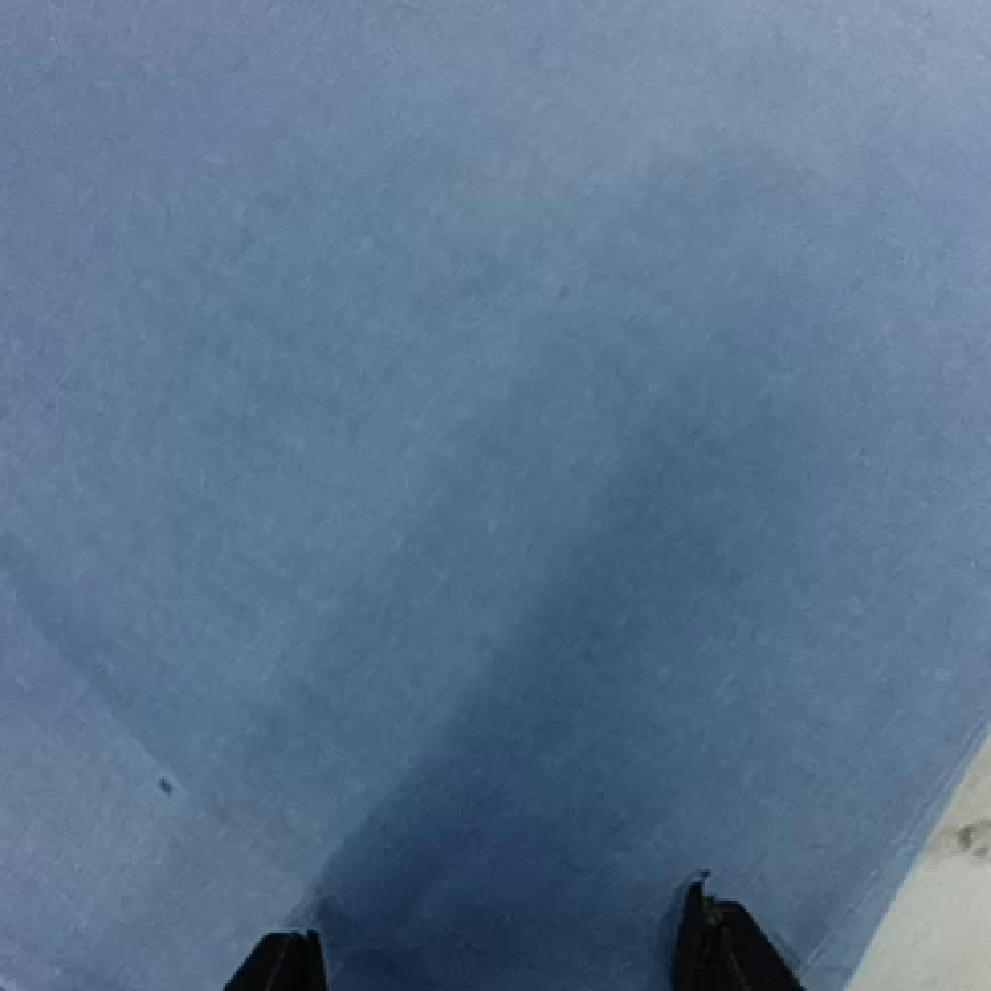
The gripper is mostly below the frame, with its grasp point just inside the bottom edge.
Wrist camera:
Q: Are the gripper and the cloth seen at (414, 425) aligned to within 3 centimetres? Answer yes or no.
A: No
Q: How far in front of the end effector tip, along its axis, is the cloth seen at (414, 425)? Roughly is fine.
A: Approximately 4 centimetres
